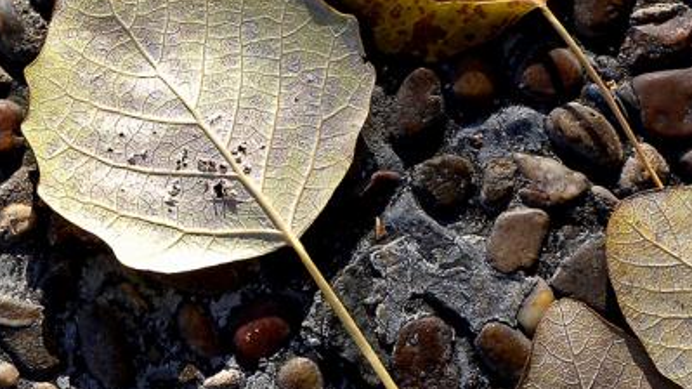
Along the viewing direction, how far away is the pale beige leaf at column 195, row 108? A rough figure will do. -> 11 in
